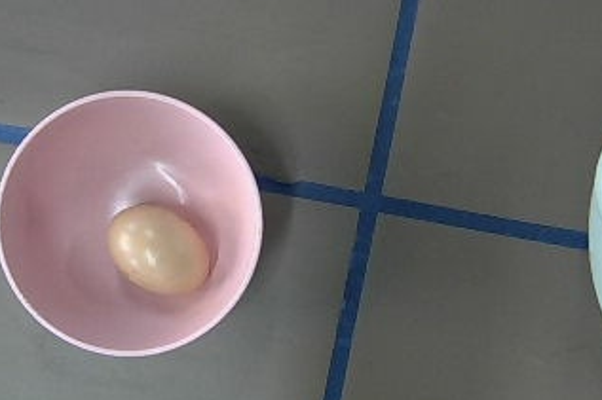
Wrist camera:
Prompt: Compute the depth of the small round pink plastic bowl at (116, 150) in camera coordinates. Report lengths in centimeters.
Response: about 48.1 centimetres

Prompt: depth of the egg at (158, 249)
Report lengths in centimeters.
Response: about 46.1 centimetres

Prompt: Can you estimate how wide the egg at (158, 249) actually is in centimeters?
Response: about 5.7 centimetres

